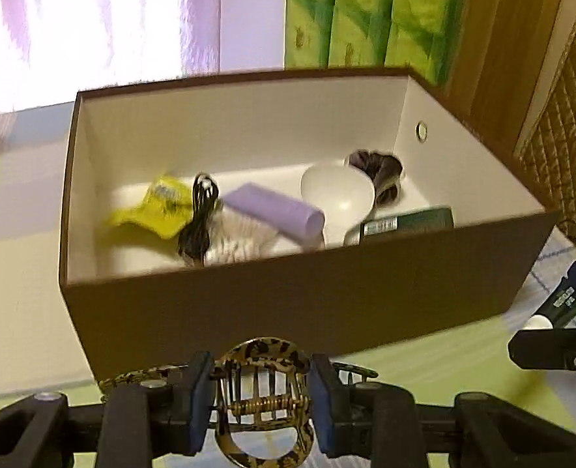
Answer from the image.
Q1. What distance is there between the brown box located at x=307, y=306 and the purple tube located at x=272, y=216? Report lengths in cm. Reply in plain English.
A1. The vector from the brown box located at x=307, y=306 to the purple tube located at x=272, y=216 has a length of 15.8 centimetres.

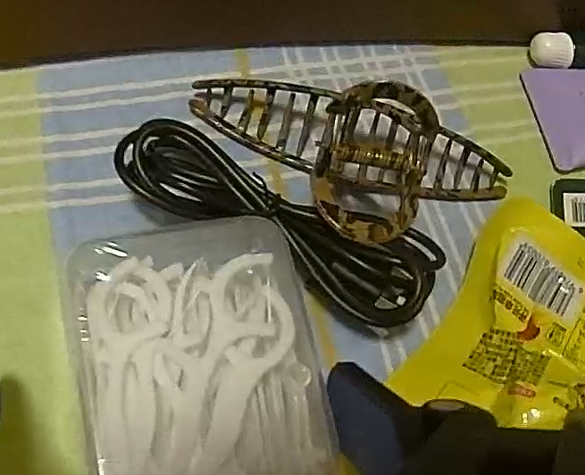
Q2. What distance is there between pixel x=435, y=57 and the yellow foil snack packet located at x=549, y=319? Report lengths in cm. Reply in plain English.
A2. The vector from pixel x=435, y=57 to the yellow foil snack packet located at x=549, y=319 has a length of 10.9 centimetres.

